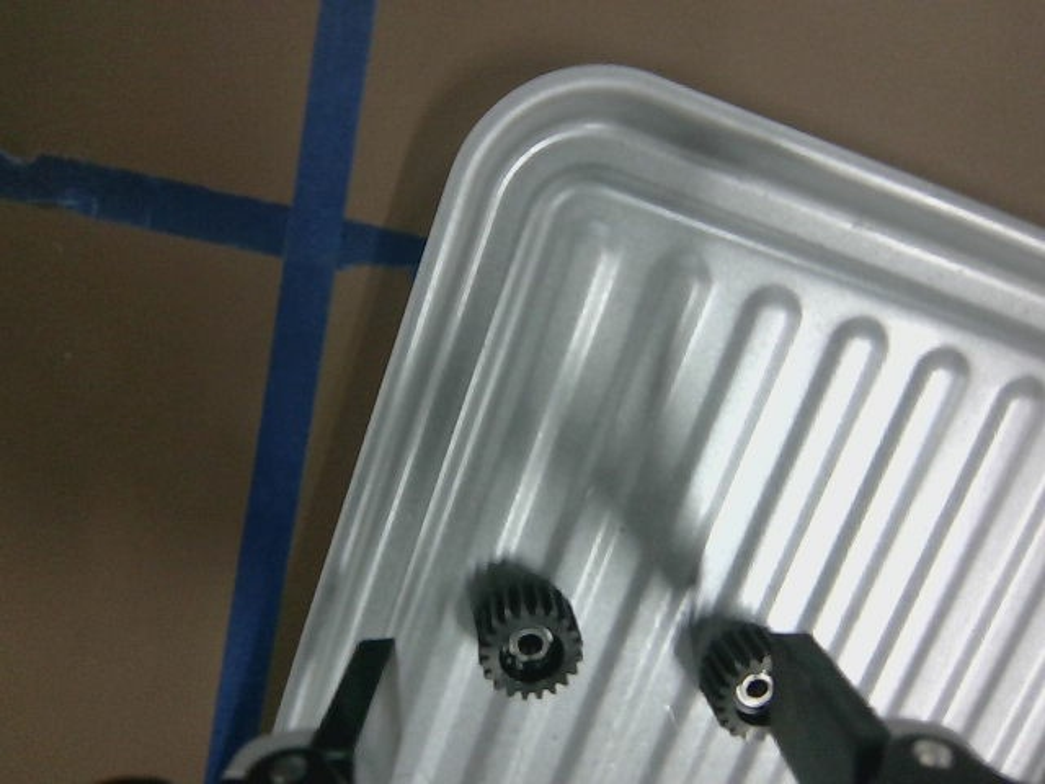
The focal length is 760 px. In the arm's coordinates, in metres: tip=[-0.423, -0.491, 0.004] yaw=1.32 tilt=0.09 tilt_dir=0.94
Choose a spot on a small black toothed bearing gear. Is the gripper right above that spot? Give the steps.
Small black toothed bearing gear: at (528, 629)
Where the gripper would land: (581, 665)
Offset right in the picture ~ -0.012 m
Offset up in the picture ~ 0.009 m
Picture right, in the arm's axes = (cos(yaw), sin(yaw)) = (cos(1.32), sin(1.32)) = (0.248, 0.969)
Picture up, in the arm's axes = (-sin(yaw), cos(yaw)) = (-0.969, 0.248)
Move = offset right * picture right + offset up * picture up = -0.012 * (0.248, 0.969) + 0.009 * (-0.969, 0.248) = (-0.012, -0.009) m
New position = tip + move = (-0.423, -0.491) + (-0.012, -0.009) = (-0.435, -0.500) m
Length of the move = sqrt((-0.012)**2 + (-0.009)**2) = 0.015 m
Lined up (within 0.02 m)? 0.015 < 0.02, so yes
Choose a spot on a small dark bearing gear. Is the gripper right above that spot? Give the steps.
Small dark bearing gear: at (738, 662)
Where the gripper would land: (581, 665)
Offset right in the picture ~ 0.033 m
Offset up in the picture ~ -0.001 m
Picture right, in the arm's axes = (cos(yaw), sin(yaw)) = (cos(1.32), sin(1.32)) = (0.248, 0.969)
Picture up, in the arm's axes = (-sin(yaw), cos(yaw)) = (-0.969, 0.248)
Move = offset right * picture right + offset up * picture up = 0.033 * (0.248, 0.969) + (-0.001) * (-0.969, 0.248) = (0.009, 0.032) m
New position = tip + move = (-0.423, -0.491) + (0.009, 0.032) = (-0.414, -0.459) m
Length of the move = sqrt(0.009**2 + 0.032**2) = 0.033 m
Lined up (within 0.02 m)? 0.033 >= 0.02, so no
